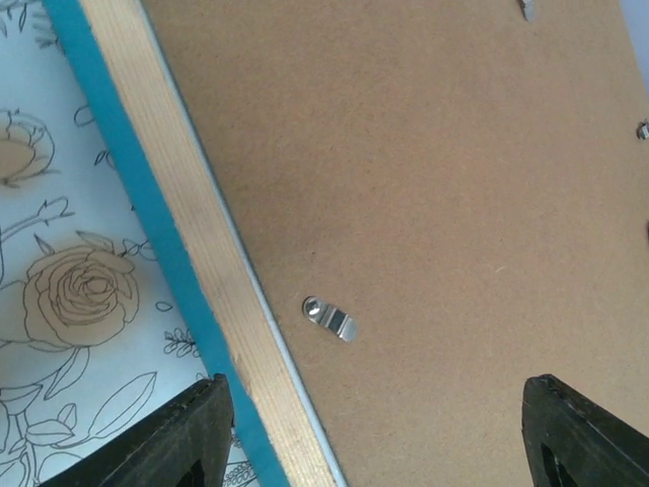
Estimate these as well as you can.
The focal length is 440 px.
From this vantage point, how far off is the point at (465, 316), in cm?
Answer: 18.5 cm
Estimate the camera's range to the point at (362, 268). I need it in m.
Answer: 0.162 m
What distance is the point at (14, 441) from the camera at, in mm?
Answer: 106 mm
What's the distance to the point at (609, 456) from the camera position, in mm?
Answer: 57 mm
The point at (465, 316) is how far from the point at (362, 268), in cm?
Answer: 5.7 cm
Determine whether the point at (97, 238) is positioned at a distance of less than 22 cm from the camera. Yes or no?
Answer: yes
